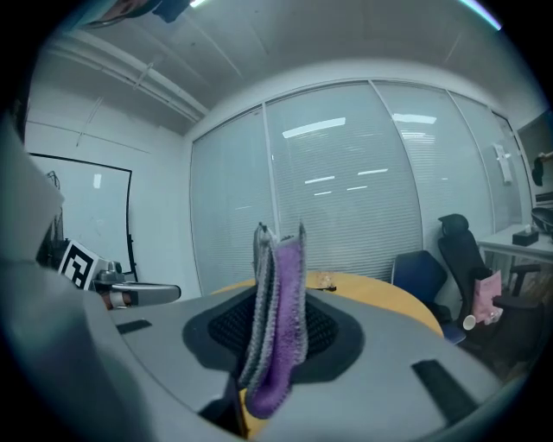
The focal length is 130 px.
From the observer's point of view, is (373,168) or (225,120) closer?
(373,168)

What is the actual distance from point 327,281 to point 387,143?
107.8cm

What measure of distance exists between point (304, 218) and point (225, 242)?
0.79 meters

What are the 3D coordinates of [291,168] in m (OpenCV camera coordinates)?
(0.116, -0.413, 0.999)

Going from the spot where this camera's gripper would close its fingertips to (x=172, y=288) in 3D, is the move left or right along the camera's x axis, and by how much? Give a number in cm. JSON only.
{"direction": "left", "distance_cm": 16.3}

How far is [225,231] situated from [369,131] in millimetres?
1525

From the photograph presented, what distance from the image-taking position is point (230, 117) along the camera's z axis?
1.22 meters

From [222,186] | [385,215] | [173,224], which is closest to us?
[385,215]

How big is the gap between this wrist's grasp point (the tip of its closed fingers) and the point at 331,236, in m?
0.88

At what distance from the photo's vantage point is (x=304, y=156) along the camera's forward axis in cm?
96.3

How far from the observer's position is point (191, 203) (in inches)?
55.90

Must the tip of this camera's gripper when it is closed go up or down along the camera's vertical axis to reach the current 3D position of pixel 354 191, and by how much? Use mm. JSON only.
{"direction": "up", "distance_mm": 259}

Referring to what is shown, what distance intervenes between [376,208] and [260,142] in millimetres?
1114

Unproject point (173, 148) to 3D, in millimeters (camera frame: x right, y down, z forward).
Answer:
(-1501, -1035, 1451)

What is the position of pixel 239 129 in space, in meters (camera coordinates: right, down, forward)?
(-0.397, -0.965, 1.200)

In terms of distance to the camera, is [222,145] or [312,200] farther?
[222,145]

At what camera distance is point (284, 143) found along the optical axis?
102.5 centimetres

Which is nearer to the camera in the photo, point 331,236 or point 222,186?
point 331,236

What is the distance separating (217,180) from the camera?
127.4 centimetres

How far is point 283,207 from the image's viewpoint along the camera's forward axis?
1016 millimetres

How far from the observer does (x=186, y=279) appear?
1407 millimetres

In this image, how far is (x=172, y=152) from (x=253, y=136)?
51.68 inches

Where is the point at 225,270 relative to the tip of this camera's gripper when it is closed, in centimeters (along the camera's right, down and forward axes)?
(-50.5, 45.2, 110.4)

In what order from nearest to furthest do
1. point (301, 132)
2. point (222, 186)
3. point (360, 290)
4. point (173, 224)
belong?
point (360, 290)
point (301, 132)
point (222, 186)
point (173, 224)

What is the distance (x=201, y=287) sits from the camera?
1351 millimetres

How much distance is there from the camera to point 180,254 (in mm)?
1403

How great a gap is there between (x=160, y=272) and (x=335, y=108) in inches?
96.84
